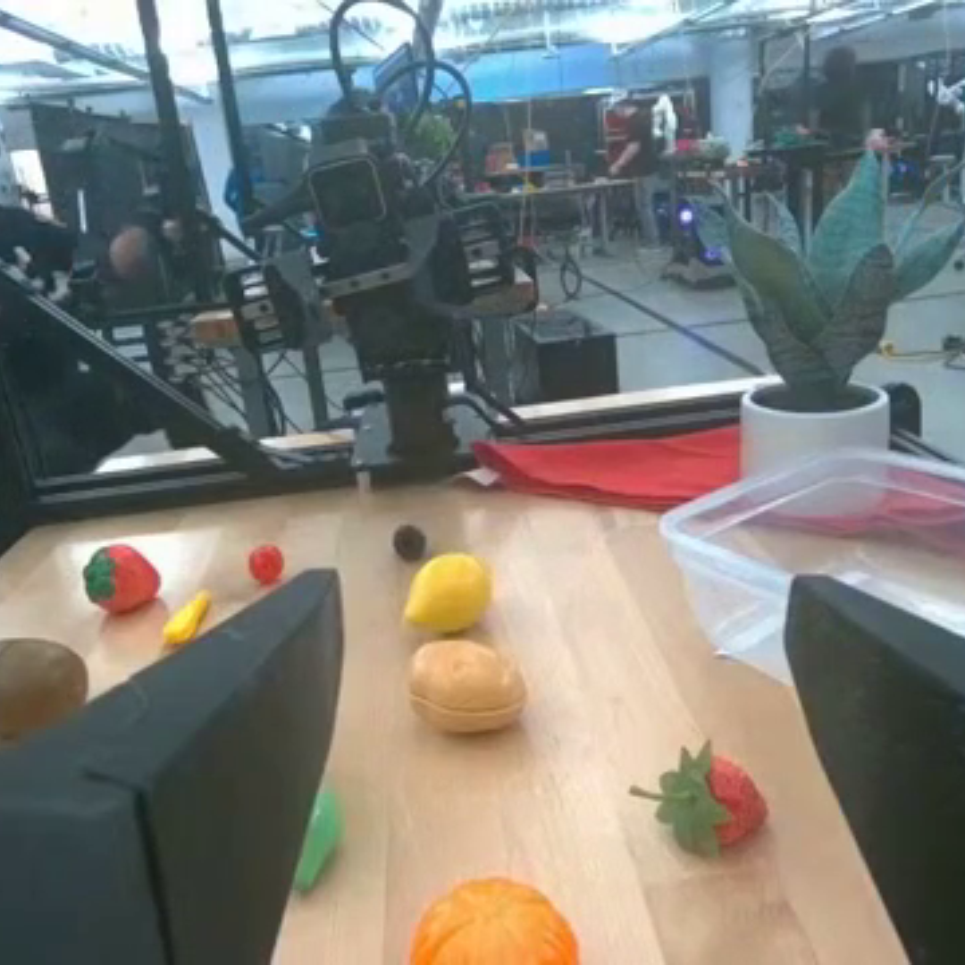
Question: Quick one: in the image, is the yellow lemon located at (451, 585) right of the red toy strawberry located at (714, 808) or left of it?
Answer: Left

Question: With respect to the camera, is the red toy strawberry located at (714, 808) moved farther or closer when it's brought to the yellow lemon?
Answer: Farther

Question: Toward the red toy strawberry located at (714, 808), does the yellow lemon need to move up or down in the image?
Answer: Down

